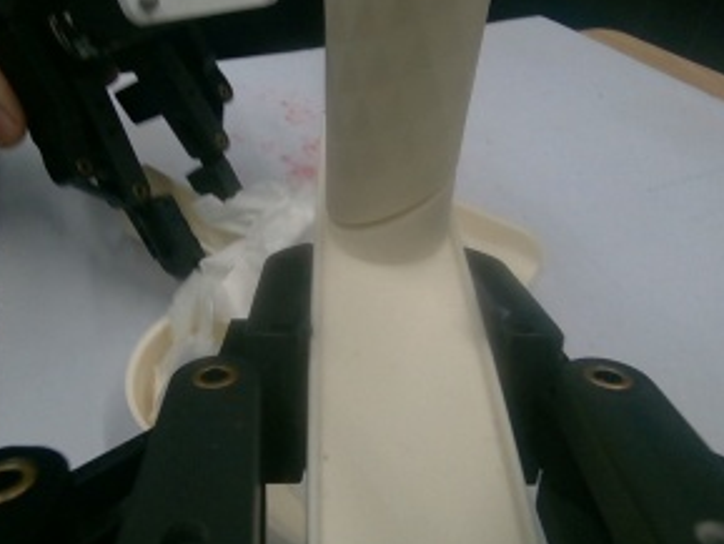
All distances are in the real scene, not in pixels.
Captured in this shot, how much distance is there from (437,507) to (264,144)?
0.303 meters

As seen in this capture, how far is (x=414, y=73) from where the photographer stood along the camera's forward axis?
84mm

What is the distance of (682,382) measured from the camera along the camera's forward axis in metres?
0.216

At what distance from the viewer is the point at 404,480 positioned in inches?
2.68

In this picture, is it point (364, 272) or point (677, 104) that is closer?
point (364, 272)

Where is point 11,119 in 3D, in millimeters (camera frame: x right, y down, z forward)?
(-119, -52, 179)

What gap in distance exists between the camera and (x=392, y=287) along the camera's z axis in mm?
95

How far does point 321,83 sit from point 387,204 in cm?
33.8

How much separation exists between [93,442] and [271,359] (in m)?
0.140

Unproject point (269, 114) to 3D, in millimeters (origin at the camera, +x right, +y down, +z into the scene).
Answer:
(-64, -108, 370)

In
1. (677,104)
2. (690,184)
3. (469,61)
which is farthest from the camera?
(677,104)

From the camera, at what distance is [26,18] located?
17.4 cm

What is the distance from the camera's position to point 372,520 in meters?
0.064

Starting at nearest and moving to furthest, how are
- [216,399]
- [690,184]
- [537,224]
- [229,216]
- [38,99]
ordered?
[216,399] → [38,99] → [229,216] → [537,224] → [690,184]

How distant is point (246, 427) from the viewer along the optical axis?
0.060 meters

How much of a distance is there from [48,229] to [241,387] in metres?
0.252

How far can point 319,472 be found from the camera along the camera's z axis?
0.069 m

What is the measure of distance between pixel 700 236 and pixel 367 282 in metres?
0.261

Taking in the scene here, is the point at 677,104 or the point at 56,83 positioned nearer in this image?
the point at 56,83

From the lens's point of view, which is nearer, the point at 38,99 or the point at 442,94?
the point at 442,94

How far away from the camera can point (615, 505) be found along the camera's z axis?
56mm

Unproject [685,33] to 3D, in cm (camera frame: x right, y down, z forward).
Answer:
(75.0, -55.4, 130.2)

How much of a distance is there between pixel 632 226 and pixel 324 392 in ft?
0.863
